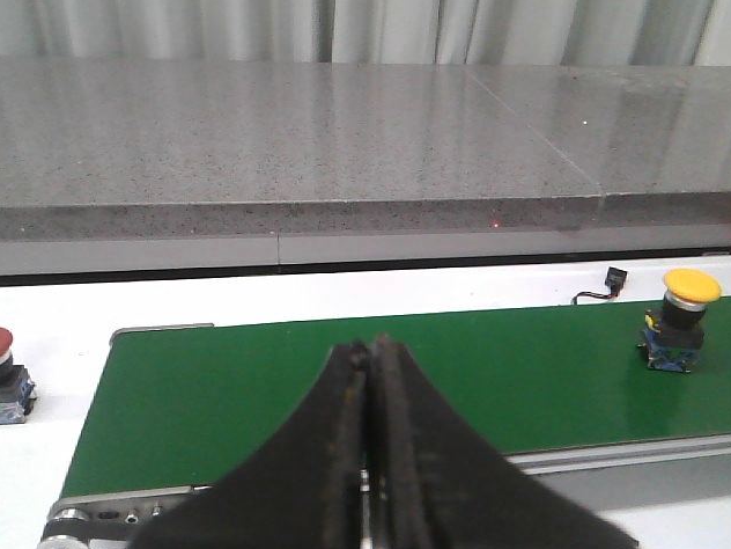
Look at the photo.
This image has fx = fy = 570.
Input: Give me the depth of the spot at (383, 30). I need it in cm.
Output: Maybe 110 cm.
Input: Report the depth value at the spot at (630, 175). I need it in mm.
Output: Roughly 700 mm.
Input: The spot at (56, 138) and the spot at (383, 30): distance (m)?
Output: Just about 0.65 m.
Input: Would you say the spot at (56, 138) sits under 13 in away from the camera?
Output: no
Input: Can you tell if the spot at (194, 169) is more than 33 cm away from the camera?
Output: yes
